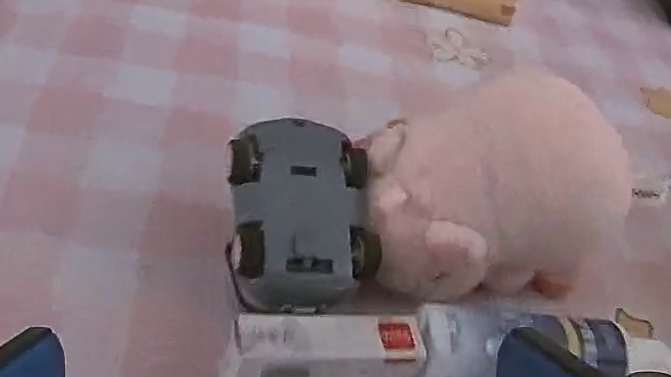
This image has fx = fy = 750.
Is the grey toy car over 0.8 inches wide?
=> Yes
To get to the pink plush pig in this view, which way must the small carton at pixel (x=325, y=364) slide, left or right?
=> Right
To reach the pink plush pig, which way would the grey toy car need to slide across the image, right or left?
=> Right
